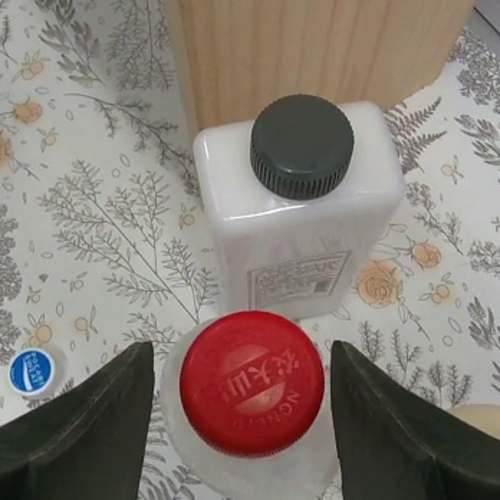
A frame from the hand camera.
To stop the bottle at 301,183 from being pushed sideways into the blue-white cap at 33,369, which side of the bottle at 301,183 should a stopper go on, right or left, as the camera sees it?
left
If a scanner bar swept this photo starting at its right side, which would it pass over sooner, the bottle at 301,183 or the blue-white cap at 33,369?
the bottle
Turn the image a quarter turn counterclockwise. Which of the red cap at 253,378 or the bottle at 301,183 would then be further right?
the red cap
Pulled directly away from the camera, would the blue-white cap at 33,369 lead the way ahead of the bottle at 301,183?
yes
